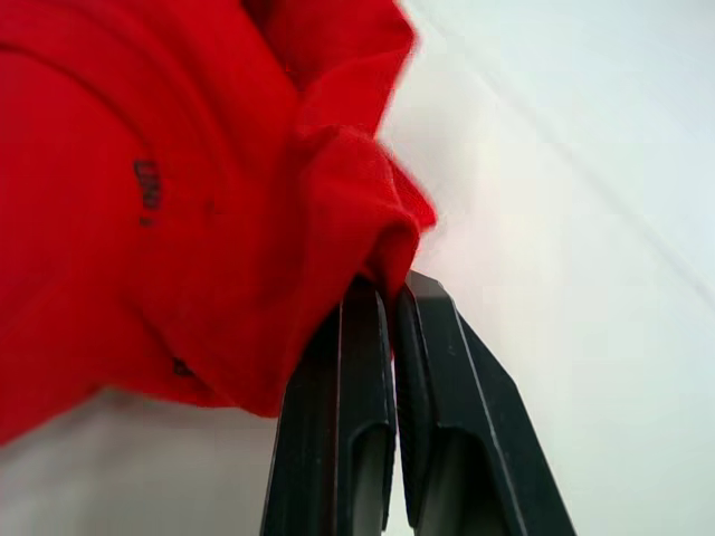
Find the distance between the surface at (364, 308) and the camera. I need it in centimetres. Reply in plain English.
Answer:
The distance between the lens and the surface at (364, 308) is 6.8 cm.
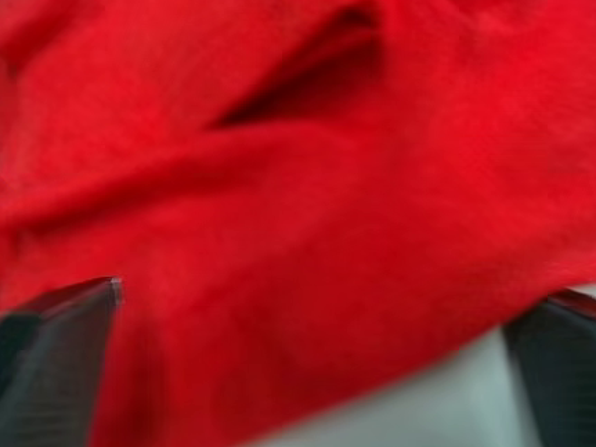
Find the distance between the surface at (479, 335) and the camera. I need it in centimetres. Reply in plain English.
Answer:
The distance between the lens and the surface at (479, 335) is 8.7 cm.
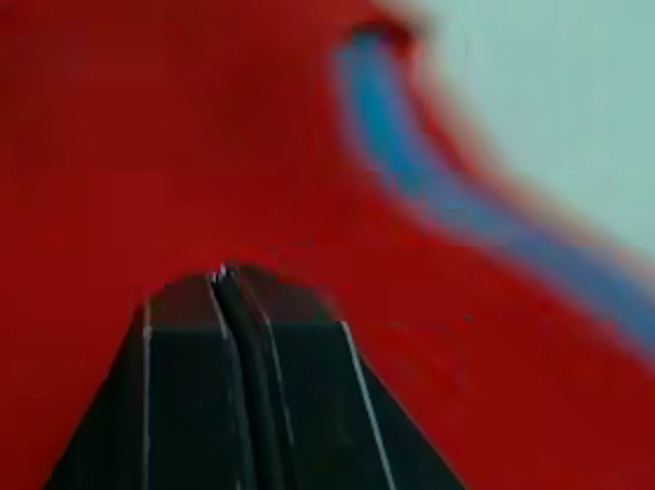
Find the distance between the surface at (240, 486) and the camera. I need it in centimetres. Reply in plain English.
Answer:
The distance between the lens and the surface at (240, 486) is 6.0 cm.
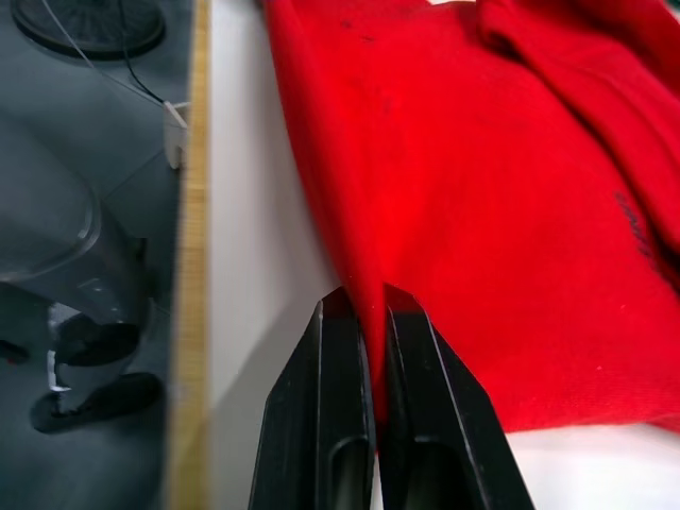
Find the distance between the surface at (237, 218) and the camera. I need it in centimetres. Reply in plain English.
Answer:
The distance between the lens and the surface at (237, 218) is 11.8 cm.
